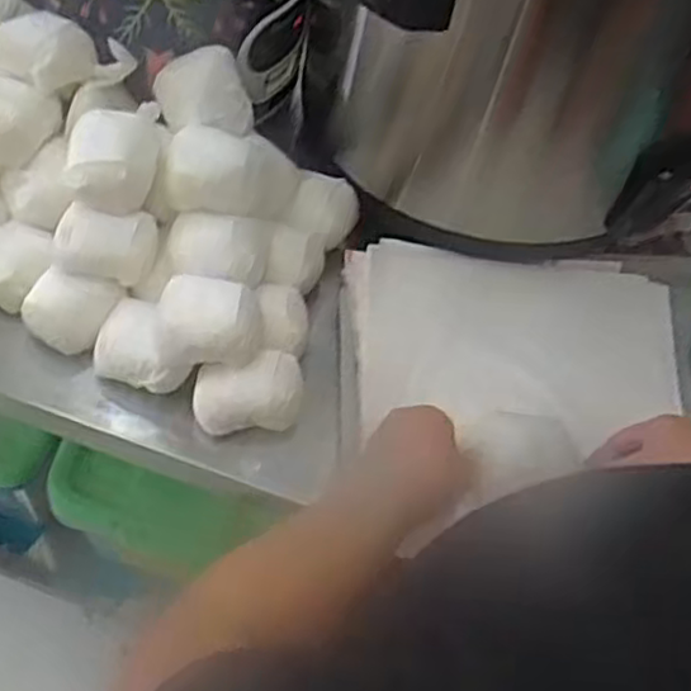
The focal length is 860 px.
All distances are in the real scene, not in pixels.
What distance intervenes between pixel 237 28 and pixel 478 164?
23.4cm

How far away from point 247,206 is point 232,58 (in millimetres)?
127

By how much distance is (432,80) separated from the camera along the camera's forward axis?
701mm

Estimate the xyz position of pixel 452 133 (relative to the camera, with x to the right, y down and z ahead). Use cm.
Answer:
(8.5, -17.6, 74.1)

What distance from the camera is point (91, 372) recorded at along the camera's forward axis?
0.70 metres

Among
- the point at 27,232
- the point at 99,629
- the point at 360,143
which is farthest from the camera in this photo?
the point at 99,629

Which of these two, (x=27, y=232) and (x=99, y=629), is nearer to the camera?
(x=27, y=232)

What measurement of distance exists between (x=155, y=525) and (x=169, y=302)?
479mm

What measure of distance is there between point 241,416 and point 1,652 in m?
0.92

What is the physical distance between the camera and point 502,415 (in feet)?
2.27

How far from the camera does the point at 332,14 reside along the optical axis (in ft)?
2.51

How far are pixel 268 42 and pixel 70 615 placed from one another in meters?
0.99

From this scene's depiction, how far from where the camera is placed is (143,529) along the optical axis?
1052 mm

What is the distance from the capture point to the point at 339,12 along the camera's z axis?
76.4 centimetres

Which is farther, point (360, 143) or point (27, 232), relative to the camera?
point (360, 143)

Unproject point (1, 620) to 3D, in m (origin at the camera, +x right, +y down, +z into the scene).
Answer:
(-0.558, 0.448, 1.327)

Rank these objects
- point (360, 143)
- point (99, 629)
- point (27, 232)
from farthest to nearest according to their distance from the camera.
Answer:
point (99, 629) → point (360, 143) → point (27, 232)

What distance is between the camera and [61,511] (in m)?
1.04

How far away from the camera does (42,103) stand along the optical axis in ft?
2.27

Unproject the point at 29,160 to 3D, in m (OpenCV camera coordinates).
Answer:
(-0.272, -0.159, 0.711)

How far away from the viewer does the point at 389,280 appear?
0.76m

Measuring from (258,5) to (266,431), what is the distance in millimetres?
353
